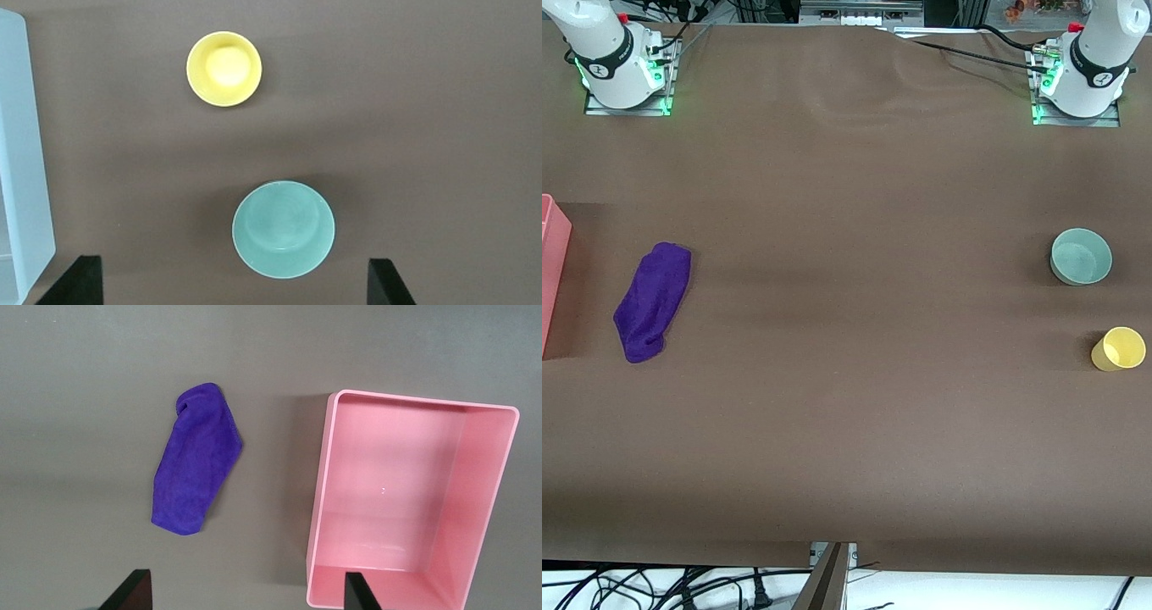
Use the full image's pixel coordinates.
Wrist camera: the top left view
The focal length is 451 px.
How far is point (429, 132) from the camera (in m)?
0.559
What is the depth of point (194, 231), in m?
0.564
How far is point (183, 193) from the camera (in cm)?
55.7
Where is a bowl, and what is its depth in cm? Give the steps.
Location: (284, 227)
Endpoints: (232, 230), (336, 230)
Apparent size = 336 - 232 = 104 px
Real size ~ 12.4 cm
Distance = focal length * real size / apparent size = 451 * 12.4 / 104 = 53.8 cm
